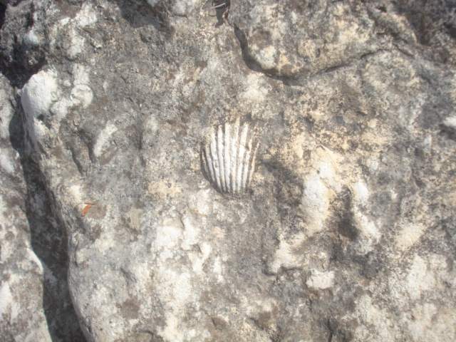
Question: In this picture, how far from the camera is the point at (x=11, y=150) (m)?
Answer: 0.28 meters.

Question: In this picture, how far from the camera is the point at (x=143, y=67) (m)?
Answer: 0.25 meters.

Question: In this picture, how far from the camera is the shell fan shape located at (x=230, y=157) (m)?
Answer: 0.25 meters.

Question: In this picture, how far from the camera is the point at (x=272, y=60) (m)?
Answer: 0.24 meters.

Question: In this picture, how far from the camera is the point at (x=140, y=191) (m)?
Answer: 0.25 meters.

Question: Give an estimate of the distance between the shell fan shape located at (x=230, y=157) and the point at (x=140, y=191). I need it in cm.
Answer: 4 centimeters.

